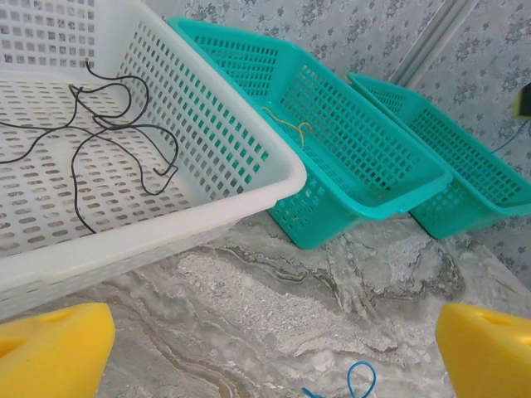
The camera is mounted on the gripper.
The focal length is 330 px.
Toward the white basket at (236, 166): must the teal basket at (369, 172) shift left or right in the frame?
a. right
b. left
b
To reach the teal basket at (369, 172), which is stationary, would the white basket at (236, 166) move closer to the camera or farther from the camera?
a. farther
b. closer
a
